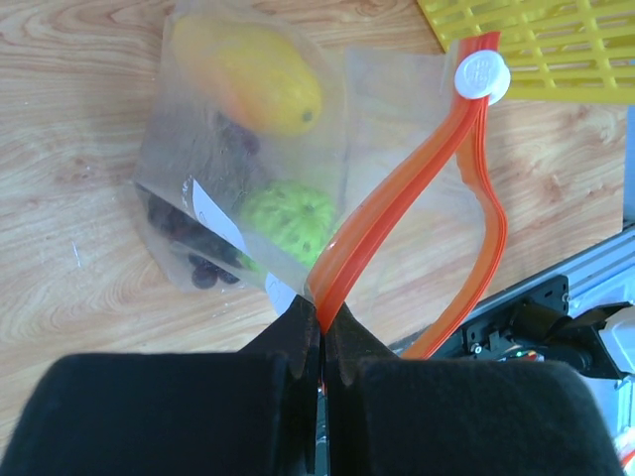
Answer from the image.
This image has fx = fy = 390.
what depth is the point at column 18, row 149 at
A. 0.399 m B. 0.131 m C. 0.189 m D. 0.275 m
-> D. 0.275 m
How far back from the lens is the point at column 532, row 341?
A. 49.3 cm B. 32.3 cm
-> A. 49.3 cm
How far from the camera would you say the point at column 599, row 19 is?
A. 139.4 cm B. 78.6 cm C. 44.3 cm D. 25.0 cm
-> D. 25.0 cm
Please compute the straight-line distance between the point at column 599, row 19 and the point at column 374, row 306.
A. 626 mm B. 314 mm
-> B. 314 mm
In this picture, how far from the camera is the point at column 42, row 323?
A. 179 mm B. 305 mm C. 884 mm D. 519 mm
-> B. 305 mm
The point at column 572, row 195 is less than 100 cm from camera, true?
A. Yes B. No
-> A. Yes
